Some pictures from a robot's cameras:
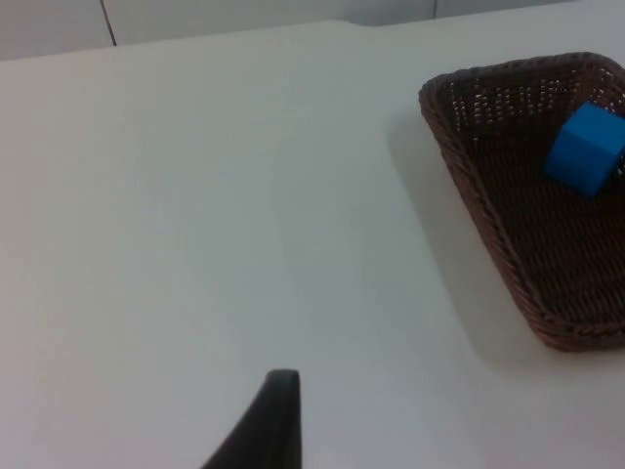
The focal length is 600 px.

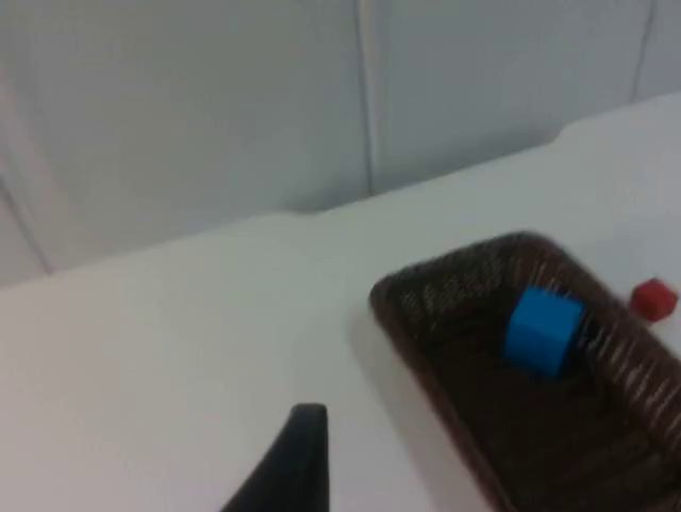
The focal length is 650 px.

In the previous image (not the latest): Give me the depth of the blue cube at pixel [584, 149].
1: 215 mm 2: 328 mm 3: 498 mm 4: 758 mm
3
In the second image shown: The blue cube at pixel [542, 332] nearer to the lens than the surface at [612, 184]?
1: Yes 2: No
1
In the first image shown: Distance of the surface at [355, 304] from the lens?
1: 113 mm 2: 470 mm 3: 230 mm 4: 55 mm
2
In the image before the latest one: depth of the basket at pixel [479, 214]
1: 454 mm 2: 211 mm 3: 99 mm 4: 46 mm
1
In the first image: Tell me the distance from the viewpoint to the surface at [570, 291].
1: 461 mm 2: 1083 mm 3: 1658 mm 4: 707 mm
1
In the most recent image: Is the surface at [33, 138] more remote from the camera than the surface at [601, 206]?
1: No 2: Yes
1
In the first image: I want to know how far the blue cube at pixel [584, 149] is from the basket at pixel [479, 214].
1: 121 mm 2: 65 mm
1
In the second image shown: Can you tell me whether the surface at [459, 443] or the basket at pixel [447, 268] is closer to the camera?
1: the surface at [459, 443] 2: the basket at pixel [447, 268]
1
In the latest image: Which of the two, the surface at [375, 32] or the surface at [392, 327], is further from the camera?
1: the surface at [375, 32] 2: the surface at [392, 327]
1
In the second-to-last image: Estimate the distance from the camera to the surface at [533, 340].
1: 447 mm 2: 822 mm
1
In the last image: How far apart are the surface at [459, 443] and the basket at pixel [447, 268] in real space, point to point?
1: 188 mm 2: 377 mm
1
